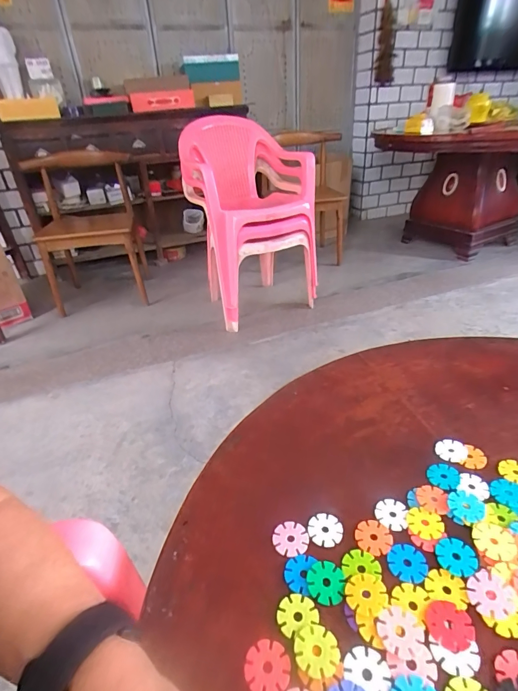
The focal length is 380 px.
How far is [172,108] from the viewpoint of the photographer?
1.944 metres

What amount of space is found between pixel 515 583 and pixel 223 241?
1.451m

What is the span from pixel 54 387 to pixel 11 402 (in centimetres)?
14.5

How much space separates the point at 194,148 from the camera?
62.85 inches

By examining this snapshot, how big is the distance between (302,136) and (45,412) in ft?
5.959

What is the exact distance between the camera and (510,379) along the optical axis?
51.2cm

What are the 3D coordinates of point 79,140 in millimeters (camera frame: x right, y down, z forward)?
(-873, -997, 1834)

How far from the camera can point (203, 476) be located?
1.352ft

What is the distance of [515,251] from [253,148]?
1510mm

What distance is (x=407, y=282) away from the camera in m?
1.938

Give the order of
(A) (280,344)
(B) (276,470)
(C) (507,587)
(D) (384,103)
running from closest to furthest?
(C) (507,587)
(B) (276,470)
(A) (280,344)
(D) (384,103)

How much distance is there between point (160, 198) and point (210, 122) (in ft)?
2.343

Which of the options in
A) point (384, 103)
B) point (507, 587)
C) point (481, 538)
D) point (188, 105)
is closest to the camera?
point (507, 587)

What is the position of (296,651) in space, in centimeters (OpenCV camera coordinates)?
(2.7, 21.8, 26.9)

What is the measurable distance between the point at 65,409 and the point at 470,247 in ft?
6.981

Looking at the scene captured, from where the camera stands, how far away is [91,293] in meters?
2.077

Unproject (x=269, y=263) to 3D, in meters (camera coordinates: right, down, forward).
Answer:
(0.059, -0.448, 2.048)

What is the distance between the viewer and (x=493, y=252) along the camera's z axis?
2.080 meters

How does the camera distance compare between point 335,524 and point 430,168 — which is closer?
point 335,524

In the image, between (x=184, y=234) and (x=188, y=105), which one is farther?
(x=184, y=234)

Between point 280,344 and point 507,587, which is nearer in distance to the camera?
point 507,587

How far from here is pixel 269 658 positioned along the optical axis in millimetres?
269

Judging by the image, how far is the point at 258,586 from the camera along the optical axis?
0.309m
